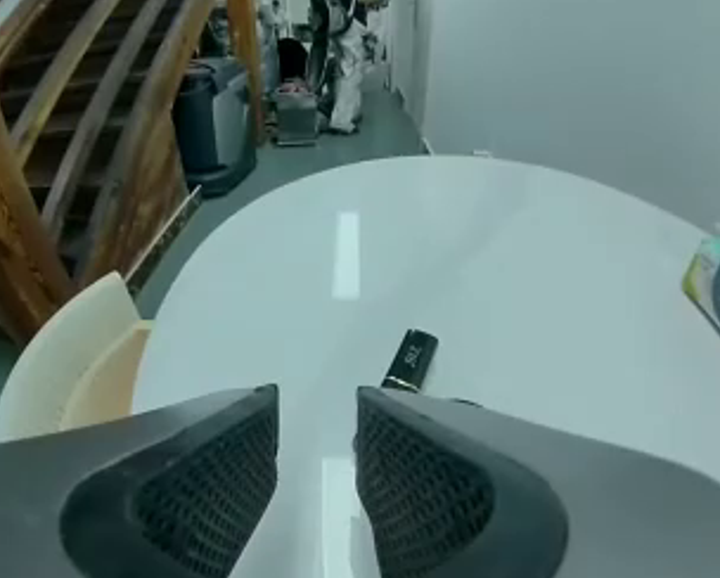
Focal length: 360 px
Relative to the camera, the spot at (432, 119) sits at a depth of 205.7 centimeters.
The straight-line distance between the spot at (432, 119) and the spot at (183, 24) is 152.8 centimeters.
In this photo, of the spot at (408, 249) and the spot at (183, 24), the one closer to the camera is the spot at (408, 249).
The photo places the spot at (280, 339) at a depth of 23.3 centimeters.
The nearer to the camera, of the spot at (107, 299) and the spot at (373, 297), is the spot at (373, 297).
The direct distance between the spot at (373, 297) and the spot at (107, 299) works out to 30.0 centimeters.
Going straight from the spot at (621, 230) to the spot at (408, 249) covers 23.4 centimeters.
